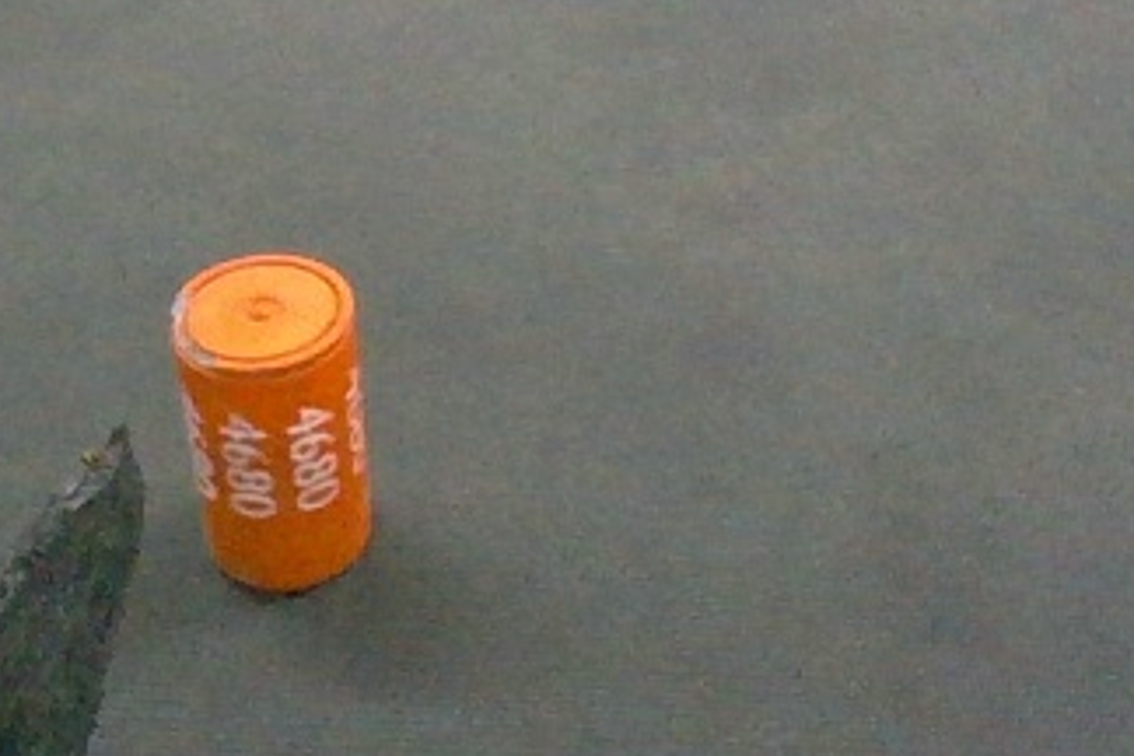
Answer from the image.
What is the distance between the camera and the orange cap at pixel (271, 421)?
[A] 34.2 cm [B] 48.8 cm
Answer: A
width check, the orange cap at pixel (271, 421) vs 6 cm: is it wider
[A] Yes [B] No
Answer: B
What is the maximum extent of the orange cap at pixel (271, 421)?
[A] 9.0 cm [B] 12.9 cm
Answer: A
